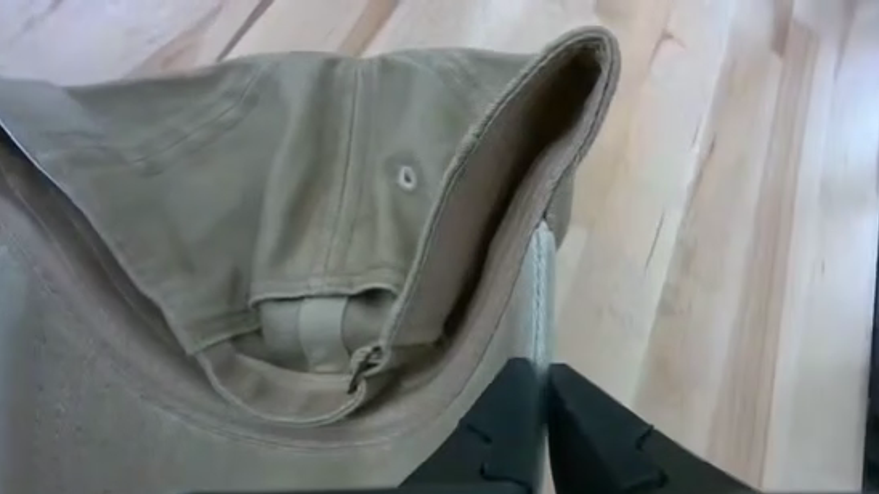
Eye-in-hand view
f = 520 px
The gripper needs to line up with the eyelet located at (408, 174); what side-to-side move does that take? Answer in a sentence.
For the fingers to line up with the eyelet located at (408, 174), the hand should shift 0.044 m left.

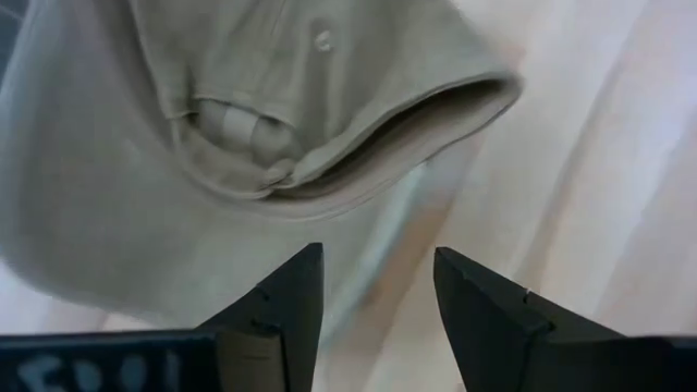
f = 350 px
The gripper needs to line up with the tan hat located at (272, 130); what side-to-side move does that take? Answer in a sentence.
For the fingers to line up with the tan hat located at (272, 130), the hand should shift 0.048 m left.

